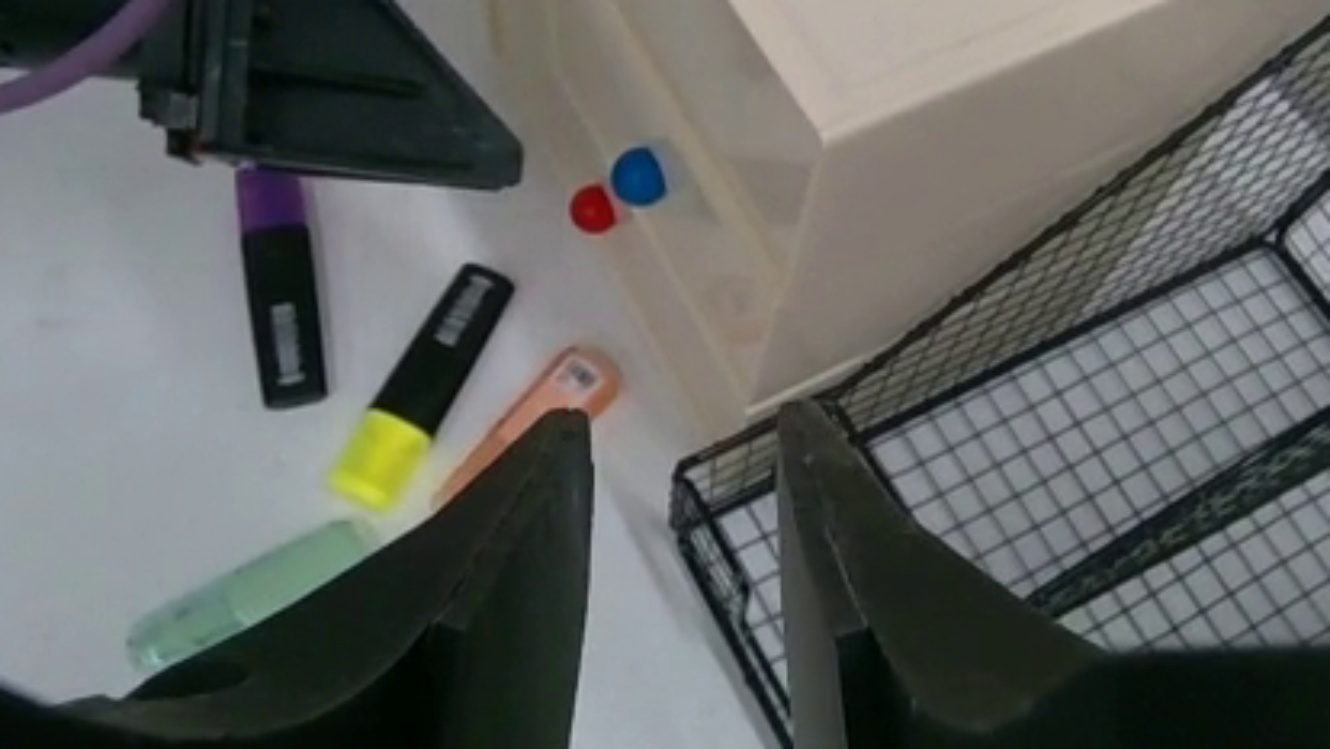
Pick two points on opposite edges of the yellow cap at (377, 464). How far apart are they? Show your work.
True span ≈ 3.2 cm
Edges: (357, 500), (402, 422)
Apparent span = √((402 - 357)² + (500 - 422)²) = 90 px
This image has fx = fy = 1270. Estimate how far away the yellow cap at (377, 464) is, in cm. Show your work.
Depth = focal length × true span / apparent span = 1270 × 3.2 / 90 = 45.2 cm
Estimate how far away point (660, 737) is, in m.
0.442
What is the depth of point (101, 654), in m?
0.438
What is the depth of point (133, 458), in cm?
47.2
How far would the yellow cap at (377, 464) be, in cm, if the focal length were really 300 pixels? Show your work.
Depth = focal length × true span / apparent span = 300 × 3.2 / 90 = 10.7 cm
